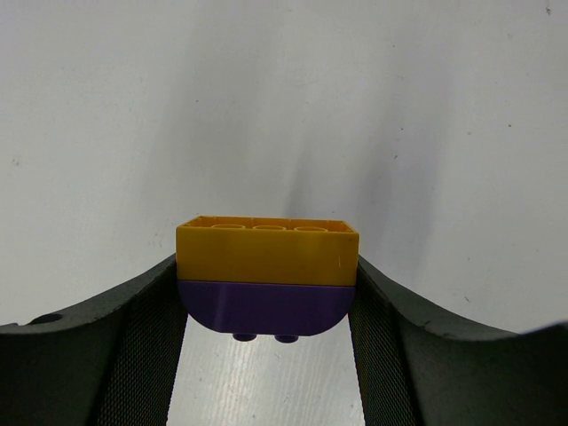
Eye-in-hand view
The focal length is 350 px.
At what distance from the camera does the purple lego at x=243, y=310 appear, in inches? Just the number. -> 4.9
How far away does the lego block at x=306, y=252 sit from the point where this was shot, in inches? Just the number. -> 4.7
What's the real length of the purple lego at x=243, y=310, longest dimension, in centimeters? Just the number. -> 5.6
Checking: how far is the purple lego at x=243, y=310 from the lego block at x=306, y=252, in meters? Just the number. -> 0.031
